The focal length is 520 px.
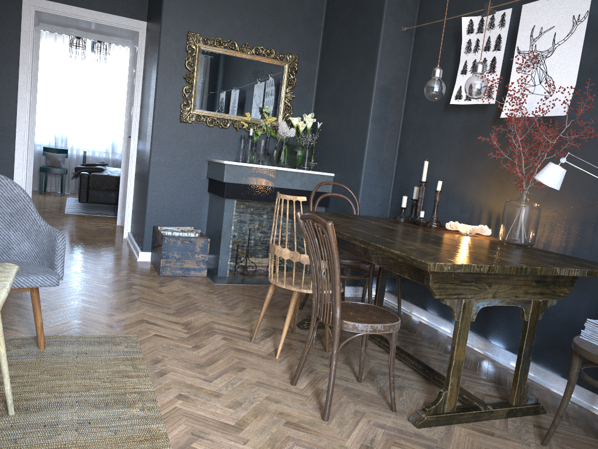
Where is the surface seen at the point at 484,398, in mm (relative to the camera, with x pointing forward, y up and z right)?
(2512, -803, 902)

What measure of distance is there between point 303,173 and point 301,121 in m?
0.66

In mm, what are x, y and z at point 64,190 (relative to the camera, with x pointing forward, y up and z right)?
(8936, 722, -4046)

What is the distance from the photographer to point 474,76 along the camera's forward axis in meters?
2.49

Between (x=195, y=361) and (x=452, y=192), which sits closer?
(x=195, y=361)

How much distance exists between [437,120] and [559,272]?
1.97 metres

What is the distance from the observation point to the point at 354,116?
14.1ft

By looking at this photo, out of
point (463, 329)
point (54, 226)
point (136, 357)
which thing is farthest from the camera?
point (54, 226)

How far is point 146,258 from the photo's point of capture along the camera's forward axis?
464 cm

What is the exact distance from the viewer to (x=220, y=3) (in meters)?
4.54

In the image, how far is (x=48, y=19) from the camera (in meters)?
5.54

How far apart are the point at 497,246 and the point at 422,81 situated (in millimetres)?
1842

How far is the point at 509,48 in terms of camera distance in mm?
3180

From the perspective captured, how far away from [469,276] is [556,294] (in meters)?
0.52

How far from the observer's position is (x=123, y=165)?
21.0 feet

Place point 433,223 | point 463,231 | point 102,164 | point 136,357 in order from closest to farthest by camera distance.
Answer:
point 136,357 → point 463,231 → point 433,223 → point 102,164

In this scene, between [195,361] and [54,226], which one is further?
[54,226]

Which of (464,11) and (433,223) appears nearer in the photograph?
(433,223)

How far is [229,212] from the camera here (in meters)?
4.31

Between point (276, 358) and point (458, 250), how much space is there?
1.09 meters

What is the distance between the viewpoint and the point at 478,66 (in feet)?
8.19

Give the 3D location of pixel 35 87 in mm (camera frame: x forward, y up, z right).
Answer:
(5897, 1647, -2996)

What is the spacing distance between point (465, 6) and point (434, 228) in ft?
5.29
